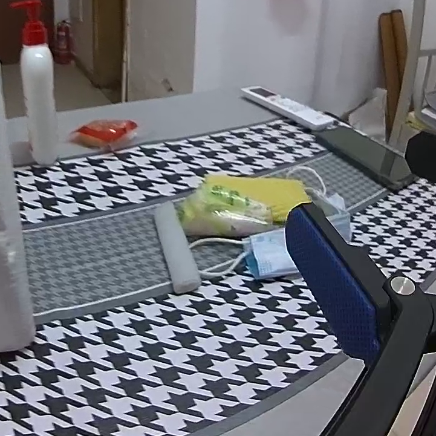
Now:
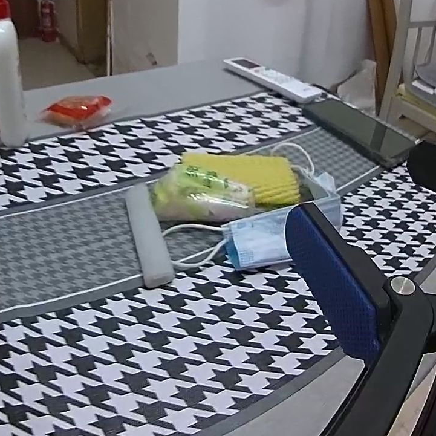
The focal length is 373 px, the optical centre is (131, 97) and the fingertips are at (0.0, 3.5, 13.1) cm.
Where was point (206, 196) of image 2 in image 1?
[229, 213]
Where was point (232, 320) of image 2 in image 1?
[252, 322]
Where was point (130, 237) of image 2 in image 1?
[159, 249]
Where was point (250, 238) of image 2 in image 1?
[268, 251]
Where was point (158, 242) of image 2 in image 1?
[185, 253]
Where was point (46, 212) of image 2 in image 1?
[80, 226]
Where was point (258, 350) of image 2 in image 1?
[276, 348]
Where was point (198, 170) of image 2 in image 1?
[222, 189]
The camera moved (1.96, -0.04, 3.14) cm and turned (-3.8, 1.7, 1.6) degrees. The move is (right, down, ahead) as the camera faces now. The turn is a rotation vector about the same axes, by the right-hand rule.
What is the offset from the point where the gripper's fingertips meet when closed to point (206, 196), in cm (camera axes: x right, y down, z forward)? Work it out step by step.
In image 1: (229, 213)
Lens distortion: too large to triangulate
Depth ≈ 29.0 cm
Right of the camera ≈ 6.1 cm
Down from the camera ≈ 8.1 cm
Offset = (right, down, depth) − fingertips = (6.1, 8.1, 29.0) − (0.0, 3.5, 13.1) = (6.1, 4.6, 15.9) cm
Is that point where the fingertips would close? no
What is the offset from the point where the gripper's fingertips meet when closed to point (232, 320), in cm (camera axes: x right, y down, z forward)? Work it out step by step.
In image 1: (252, 322)
Lens distortion: too large to triangulate
Depth ≈ 20.9 cm
Right of the camera ≈ 6.7 cm
Down from the camera ≈ 14.8 cm
Offset = (right, down, depth) − fingertips = (6.7, 14.8, 20.9) − (0.0, 3.5, 13.1) = (6.7, 11.3, 7.8) cm
Is that point where the fingertips would close? no
